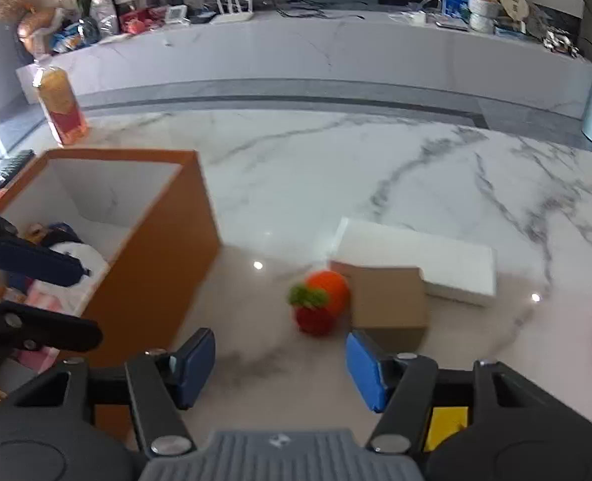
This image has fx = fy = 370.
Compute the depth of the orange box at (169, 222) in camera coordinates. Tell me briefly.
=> Close to 279 millimetres.
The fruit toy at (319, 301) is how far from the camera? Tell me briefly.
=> Maybe 283 millimetres.
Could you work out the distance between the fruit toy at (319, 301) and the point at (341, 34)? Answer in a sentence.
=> I'd say 1530 millimetres.
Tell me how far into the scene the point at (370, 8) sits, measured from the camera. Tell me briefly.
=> Estimated at 1558 millimetres.
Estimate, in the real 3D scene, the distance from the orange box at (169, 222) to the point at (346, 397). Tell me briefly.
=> 192 millimetres
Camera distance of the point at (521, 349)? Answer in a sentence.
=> It's 275 millimetres away.
